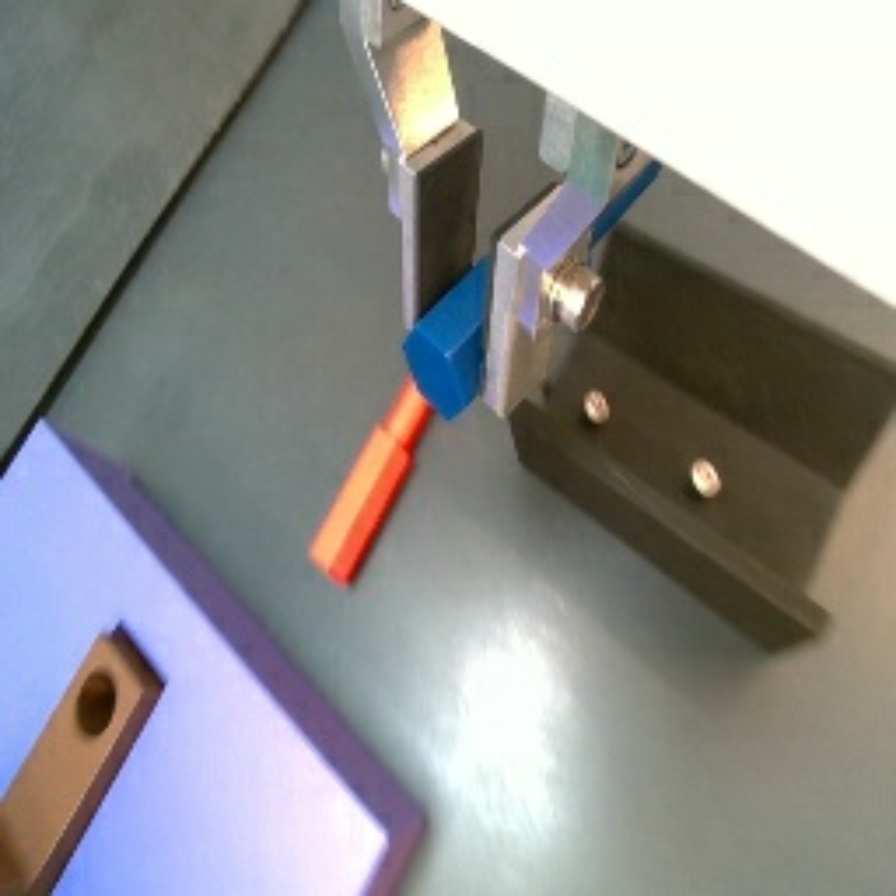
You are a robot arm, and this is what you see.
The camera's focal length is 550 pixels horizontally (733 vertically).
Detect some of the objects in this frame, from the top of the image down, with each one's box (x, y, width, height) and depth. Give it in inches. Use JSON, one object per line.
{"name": "purple box", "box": [0, 424, 424, 472], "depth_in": 7.8}
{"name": "brown metal bar", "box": [0, 630, 161, 266], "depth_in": 8.1}

